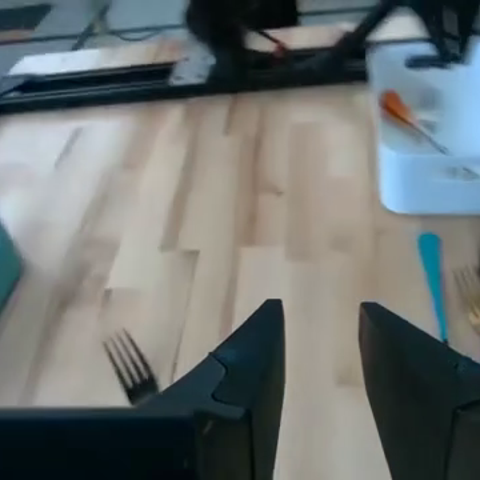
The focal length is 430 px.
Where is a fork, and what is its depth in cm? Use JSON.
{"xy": [134, 371], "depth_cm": 36.1}
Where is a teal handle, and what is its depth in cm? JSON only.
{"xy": [430, 240], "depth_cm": 40.8}
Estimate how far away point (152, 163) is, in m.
0.535
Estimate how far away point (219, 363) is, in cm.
7.1
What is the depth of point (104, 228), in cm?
47.3
